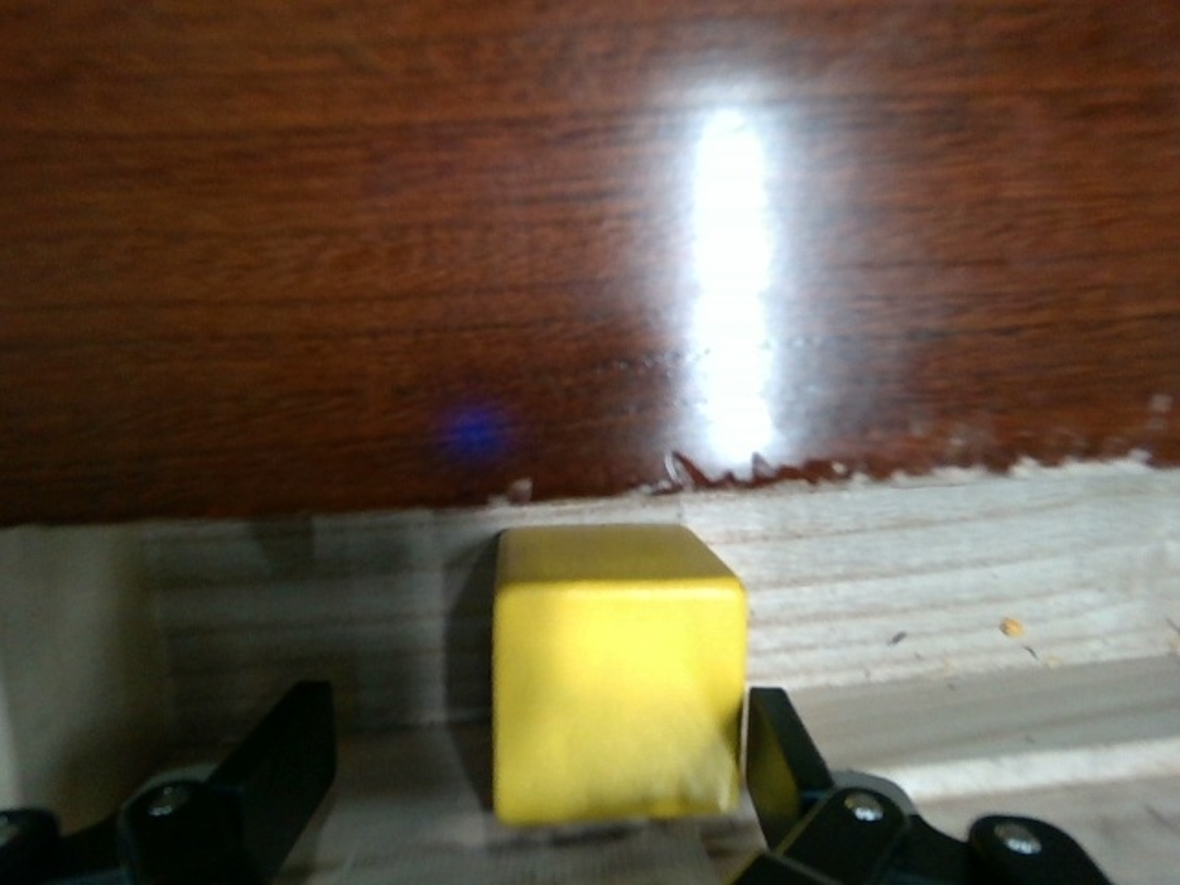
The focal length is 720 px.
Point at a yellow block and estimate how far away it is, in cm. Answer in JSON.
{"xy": [620, 618], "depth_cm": 13.8}
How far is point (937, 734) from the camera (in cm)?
17.5
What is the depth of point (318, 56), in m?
0.091
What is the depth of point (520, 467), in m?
0.098
